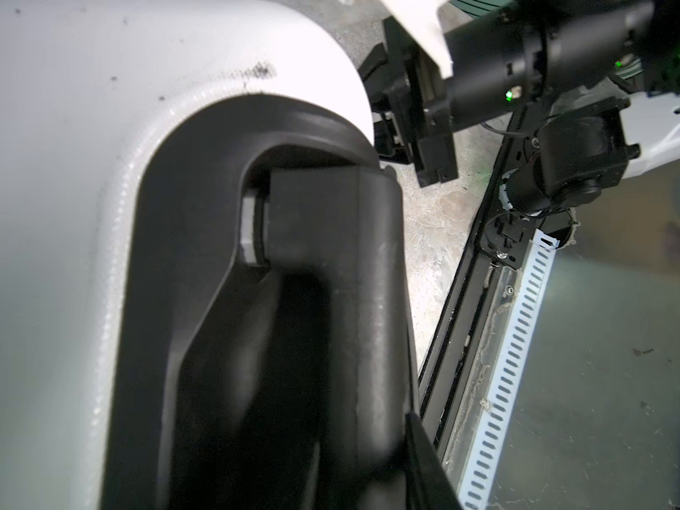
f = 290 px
I wonder if pixel (541, 29) is further away from the camera than pixel (60, 124). True or false?
Answer:
true
I wonder if pixel (432, 366) is further away from the camera than pixel (645, 71). True or false?
Answer:
true
I wonder if pixel (489, 62) is further away from the camera than pixel (544, 155). True or false?
Answer:
false
Could you estimate how far pixel (444, 50) is from the camera? In inches, please. Roughly is fine. Write numbers in words.
Answer:
six inches
I need the actual distance from pixel (541, 29) to pixel (432, 366), not the on-screen one. In inches, please. Roughly is fine. Write numbers in words.
Answer:
thirteen inches
